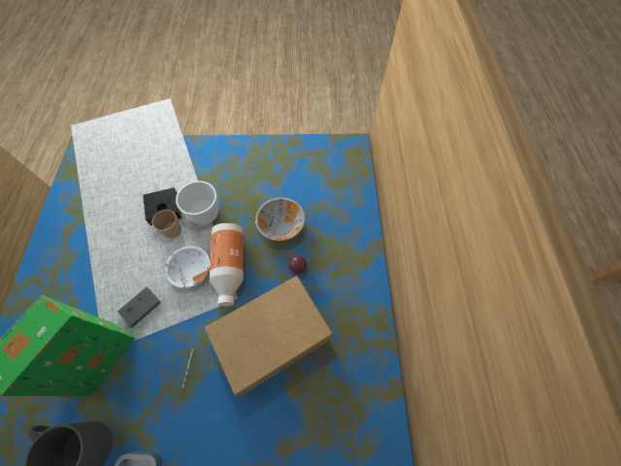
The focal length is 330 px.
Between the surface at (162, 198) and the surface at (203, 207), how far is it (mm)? ~91 mm
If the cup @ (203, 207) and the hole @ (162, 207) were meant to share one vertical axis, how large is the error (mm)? ~87 mm
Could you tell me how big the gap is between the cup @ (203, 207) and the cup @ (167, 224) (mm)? ~13 mm
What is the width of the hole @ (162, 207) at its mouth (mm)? ~22 mm
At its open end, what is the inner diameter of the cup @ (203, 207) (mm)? ~80 mm
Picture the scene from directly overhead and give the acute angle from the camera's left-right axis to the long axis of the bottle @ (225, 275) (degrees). ~85 deg
